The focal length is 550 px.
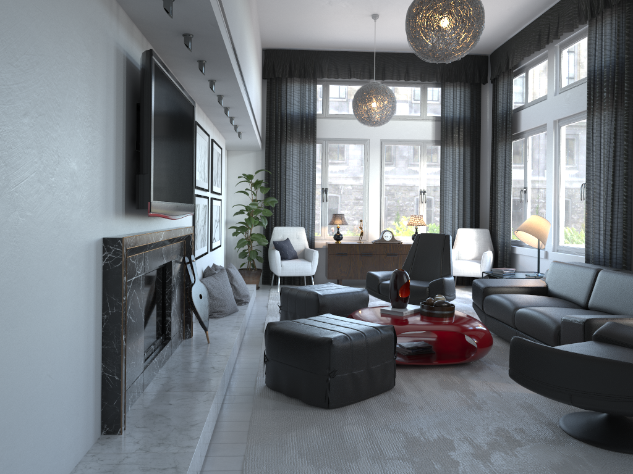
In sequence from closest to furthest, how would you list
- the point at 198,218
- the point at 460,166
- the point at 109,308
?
the point at 109,308 → the point at 198,218 → the point at 460,166

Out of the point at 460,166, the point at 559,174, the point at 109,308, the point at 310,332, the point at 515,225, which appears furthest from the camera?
the point at 460,166

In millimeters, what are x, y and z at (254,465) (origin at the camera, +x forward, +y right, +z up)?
(2196, -247, -1006)

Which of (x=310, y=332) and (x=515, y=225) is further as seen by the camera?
(x=515, y=225)

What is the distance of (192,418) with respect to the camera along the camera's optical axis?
2.30 m

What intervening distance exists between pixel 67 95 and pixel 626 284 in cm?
360

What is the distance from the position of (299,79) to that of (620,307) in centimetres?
520

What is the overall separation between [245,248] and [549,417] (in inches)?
216

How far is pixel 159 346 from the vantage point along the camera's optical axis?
3.14 meters

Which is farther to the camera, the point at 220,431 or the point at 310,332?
the point at 310,332

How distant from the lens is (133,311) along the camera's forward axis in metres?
2.44

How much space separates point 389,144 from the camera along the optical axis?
7.85 meters

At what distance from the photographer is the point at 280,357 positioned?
305cm

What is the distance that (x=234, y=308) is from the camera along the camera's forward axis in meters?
4.67

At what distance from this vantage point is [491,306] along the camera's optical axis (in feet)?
14.7

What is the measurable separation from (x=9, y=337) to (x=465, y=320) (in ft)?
9.78

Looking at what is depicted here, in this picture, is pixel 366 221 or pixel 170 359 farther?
pixel 366 221

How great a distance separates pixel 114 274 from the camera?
6.95ft

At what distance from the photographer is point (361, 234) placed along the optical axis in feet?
24.5

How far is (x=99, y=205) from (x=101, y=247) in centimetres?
16

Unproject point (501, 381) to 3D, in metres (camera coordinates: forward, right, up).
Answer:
(3.29, 1.11, -1.00)

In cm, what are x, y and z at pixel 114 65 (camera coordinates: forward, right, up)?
(223, -83, 61)

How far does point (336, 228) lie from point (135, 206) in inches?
212
